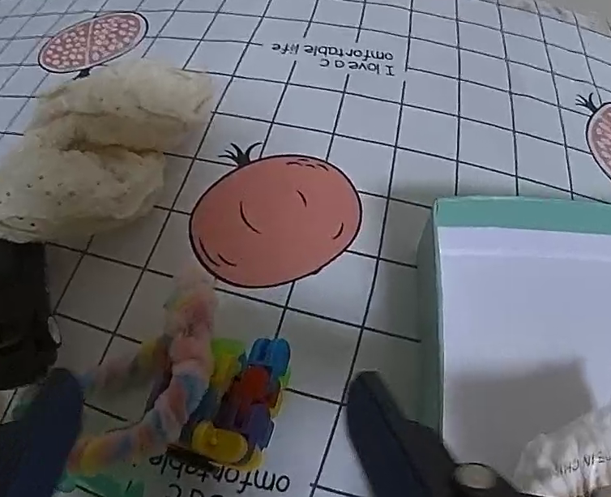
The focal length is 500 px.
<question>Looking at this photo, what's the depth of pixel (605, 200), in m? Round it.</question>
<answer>0.21 meters</answer>
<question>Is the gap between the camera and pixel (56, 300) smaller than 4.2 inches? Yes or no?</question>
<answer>no</answer>
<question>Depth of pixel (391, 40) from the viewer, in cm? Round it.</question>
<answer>26 centimeters</answer>
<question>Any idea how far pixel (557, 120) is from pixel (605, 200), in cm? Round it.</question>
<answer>5 centimeters</answer>
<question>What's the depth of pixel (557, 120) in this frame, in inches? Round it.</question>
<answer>9 inches</answer>
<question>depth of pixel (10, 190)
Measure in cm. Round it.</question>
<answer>15 centimeters</answer>
